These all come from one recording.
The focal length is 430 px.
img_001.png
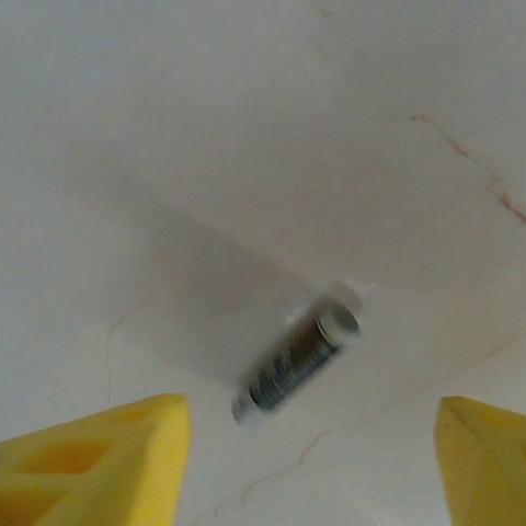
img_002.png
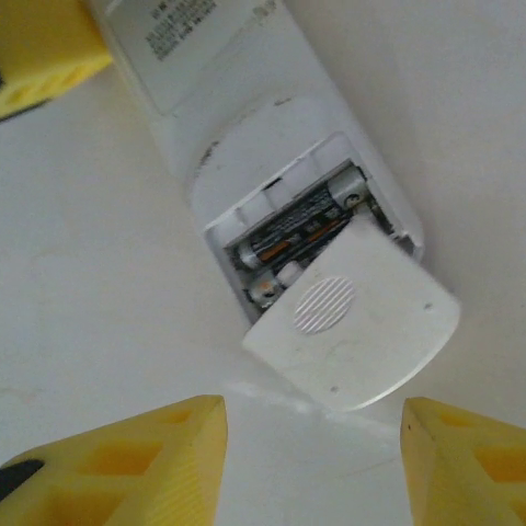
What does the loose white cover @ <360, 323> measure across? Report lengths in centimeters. 4.4
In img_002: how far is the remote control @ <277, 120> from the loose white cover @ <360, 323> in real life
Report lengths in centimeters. 5.6
